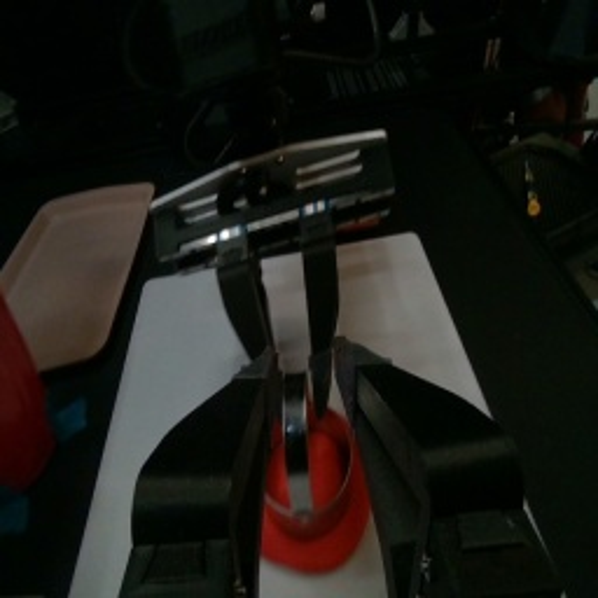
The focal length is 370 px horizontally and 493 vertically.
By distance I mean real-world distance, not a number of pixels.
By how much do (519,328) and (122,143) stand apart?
0.524 metres

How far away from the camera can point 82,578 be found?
0.212 meters

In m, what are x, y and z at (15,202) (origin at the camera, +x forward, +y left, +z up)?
(0.482, 0.380, 0.098)

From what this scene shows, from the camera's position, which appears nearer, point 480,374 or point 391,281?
point 480,374

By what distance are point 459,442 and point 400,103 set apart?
1.664ft

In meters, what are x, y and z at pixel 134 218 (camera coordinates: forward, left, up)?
(0.423, 0.192, 0.071)

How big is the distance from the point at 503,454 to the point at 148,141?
54.9 centimetres

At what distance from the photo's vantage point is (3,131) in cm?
61.8

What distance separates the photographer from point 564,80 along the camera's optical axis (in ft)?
1.625

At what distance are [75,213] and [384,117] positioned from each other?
1.348ft

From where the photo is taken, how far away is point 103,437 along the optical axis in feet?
0.868

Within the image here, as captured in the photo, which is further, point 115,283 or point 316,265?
point 115,283

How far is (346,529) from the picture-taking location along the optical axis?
0.634ft

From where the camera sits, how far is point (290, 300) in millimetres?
320

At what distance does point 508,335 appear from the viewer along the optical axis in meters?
0.277

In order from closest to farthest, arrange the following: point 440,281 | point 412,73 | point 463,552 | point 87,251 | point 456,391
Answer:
point 463,552 → point 456,391 → point 440,281 → point 87,251 → point 412,73

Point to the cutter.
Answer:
(304,444)

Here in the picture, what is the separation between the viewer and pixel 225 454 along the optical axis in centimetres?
7.8
